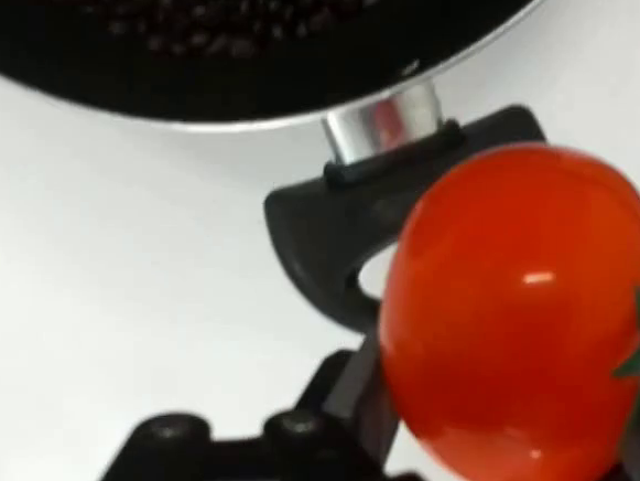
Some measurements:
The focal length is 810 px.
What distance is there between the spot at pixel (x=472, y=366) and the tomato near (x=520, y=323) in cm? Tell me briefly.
Straight line: 1.1cm.
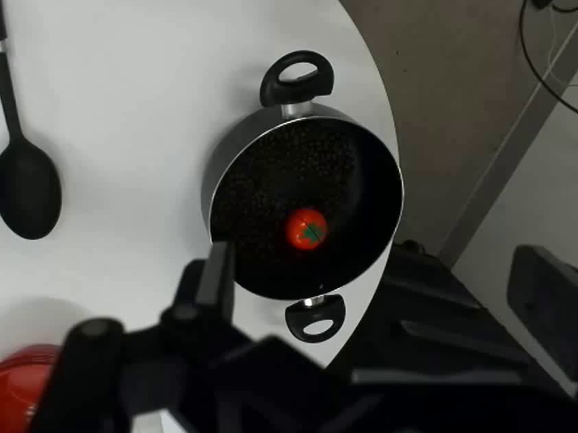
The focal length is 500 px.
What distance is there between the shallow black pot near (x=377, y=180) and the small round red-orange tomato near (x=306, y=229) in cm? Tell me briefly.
Straight line: 12.1cm.
